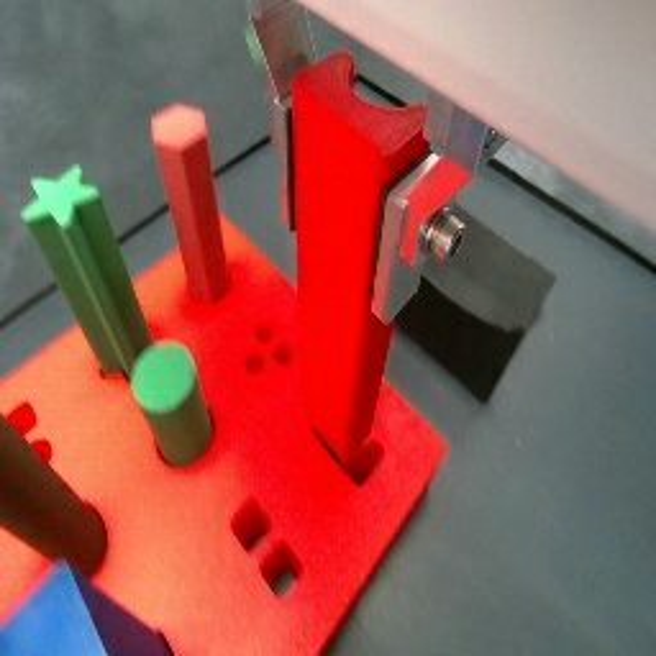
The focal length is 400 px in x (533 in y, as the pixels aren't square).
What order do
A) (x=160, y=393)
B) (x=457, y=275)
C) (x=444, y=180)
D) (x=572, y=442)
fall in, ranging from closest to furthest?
(x=444, y=180)
(x=160, y=393)
(x=572, y=442)
(x=457, y=275)

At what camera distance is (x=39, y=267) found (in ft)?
1.160

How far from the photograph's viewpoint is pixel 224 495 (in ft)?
0.764

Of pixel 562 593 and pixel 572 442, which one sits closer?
pixel 562 593

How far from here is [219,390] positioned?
26.5cm

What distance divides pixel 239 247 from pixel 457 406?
0.201 meters

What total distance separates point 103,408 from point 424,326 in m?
0.243

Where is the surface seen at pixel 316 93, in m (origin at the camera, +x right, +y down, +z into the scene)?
(-0.001, -0.053, 0.119)

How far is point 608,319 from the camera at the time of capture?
372 millimetres

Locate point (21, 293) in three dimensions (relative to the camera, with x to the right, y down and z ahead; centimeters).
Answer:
(-26.0, -2.5, 34.6)

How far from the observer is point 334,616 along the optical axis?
0.677 feet

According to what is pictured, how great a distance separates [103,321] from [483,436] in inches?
10.76

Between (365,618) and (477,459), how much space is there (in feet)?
0.401

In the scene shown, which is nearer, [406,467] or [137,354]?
[406,467]

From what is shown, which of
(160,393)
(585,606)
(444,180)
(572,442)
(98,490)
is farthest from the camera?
(572,442)

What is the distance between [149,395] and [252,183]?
0.924 ft

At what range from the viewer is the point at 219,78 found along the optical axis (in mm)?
441

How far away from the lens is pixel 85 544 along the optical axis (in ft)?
0.646

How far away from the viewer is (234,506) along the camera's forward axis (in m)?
0.230

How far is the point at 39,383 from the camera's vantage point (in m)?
0.263

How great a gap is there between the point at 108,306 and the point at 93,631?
149mm

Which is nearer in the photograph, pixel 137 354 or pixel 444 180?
pixel 444 180

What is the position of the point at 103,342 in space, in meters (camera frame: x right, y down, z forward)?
(-0.134, 0.005, 0.248)
